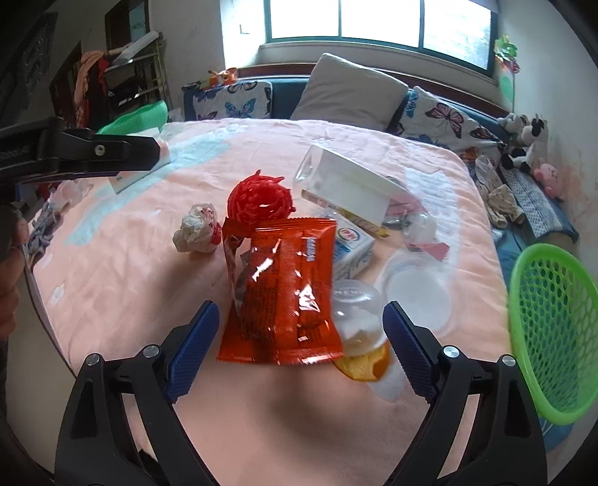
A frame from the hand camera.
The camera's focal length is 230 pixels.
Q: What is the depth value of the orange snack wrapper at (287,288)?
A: It's about 14.5 cm away.
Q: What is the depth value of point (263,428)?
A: It's about 13.0 cm away.
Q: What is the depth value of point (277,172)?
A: It's about 36.9 cm away.
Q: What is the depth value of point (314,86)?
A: It's about 102.1 cm away.
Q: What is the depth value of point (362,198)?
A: It's about 25.8 cm away.
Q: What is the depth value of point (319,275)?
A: It's about 15.3 cm away.
